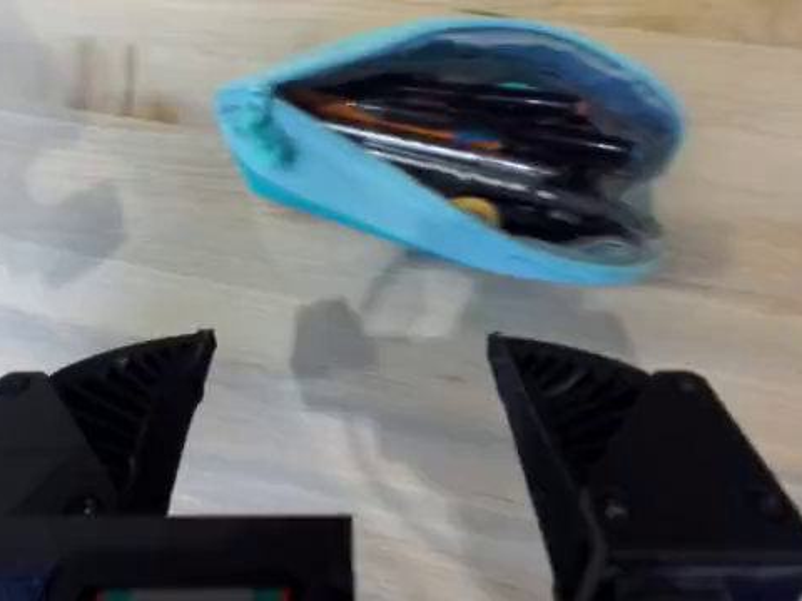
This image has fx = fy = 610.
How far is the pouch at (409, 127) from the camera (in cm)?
29.8
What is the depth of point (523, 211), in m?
0.320
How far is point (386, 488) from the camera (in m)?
0.369
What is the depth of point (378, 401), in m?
0.367
